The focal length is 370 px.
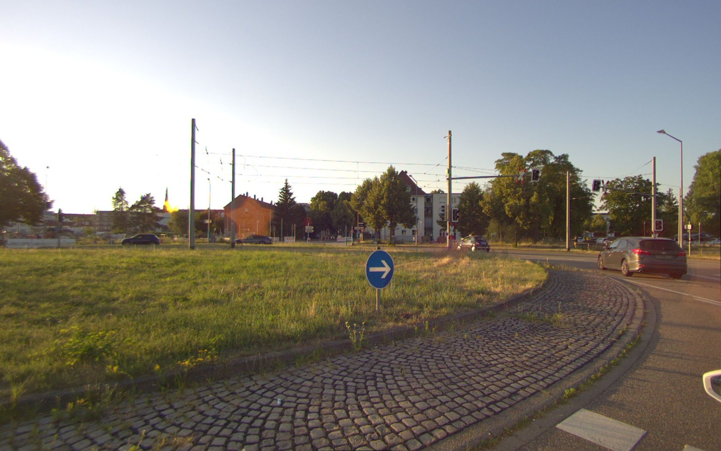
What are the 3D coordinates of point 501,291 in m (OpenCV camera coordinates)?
(2.89, 1.27, 7.74)

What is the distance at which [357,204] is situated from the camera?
70.2 m

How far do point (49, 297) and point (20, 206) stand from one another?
66.2 metres

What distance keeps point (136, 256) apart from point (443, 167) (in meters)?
20.8

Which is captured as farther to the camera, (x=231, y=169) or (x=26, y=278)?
(x=231, y=169)

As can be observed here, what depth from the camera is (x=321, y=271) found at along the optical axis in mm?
9282

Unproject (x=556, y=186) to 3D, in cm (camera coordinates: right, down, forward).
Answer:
(2848, -597, 5449)

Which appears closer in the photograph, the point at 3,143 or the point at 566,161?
the point at 566,161

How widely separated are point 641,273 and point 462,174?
1515 cm

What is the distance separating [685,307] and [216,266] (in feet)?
36.4

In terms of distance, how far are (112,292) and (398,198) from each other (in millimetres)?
52531

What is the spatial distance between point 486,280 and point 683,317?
369 cm

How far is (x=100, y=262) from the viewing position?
35.9 feet

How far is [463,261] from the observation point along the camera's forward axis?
49.3 feet

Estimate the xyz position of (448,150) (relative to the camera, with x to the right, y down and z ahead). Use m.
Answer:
(6.25, -5.43, 27.07)

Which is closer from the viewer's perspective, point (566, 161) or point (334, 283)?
point (334, 283)

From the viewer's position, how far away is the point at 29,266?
9.84m

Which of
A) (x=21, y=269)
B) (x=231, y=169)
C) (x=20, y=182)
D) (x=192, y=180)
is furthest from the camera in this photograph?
(x=20, y=182)

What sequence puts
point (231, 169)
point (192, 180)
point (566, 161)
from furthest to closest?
1. point (566, 161)
2. point (231, 169)
3. point (192, 180)

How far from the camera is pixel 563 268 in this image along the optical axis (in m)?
14.1

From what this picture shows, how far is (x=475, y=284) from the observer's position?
8.07m

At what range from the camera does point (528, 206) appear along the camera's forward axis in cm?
4483

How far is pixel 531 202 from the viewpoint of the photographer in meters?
45.0
